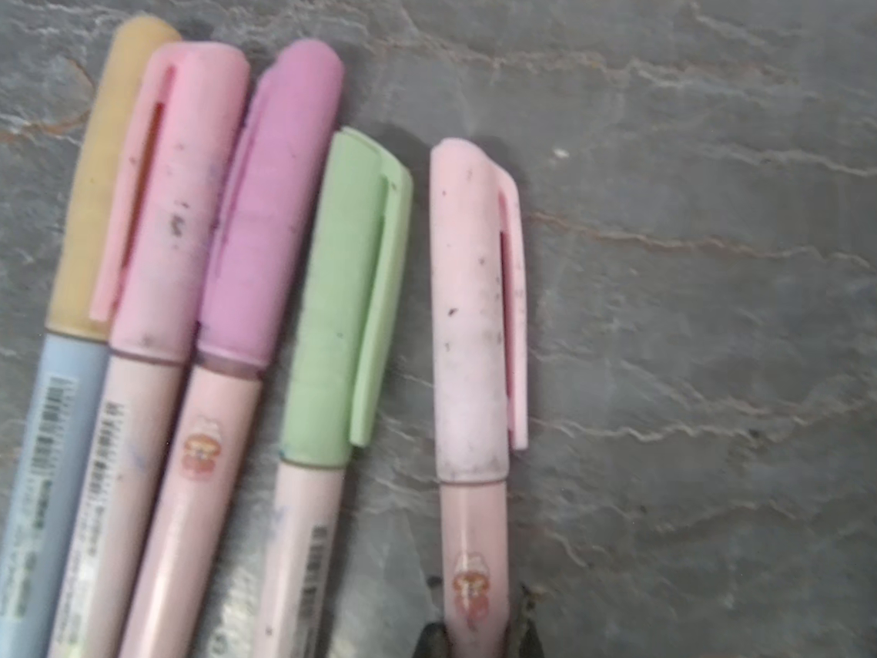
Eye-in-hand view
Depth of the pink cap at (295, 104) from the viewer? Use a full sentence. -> The pink cap at (295, 104) is at a depth of 9.8cm.
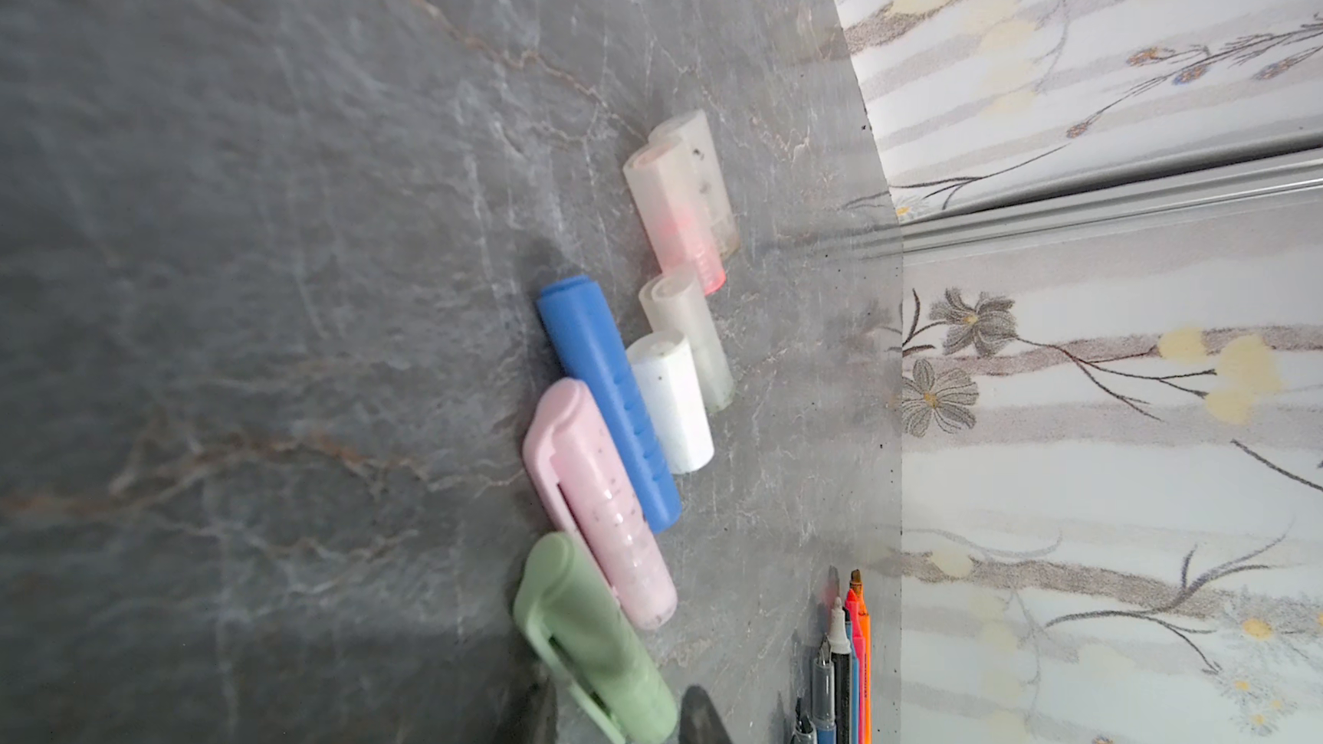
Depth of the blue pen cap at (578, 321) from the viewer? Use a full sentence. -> The blue pen cap at (578, 321) is at a depth of 9.3cm.
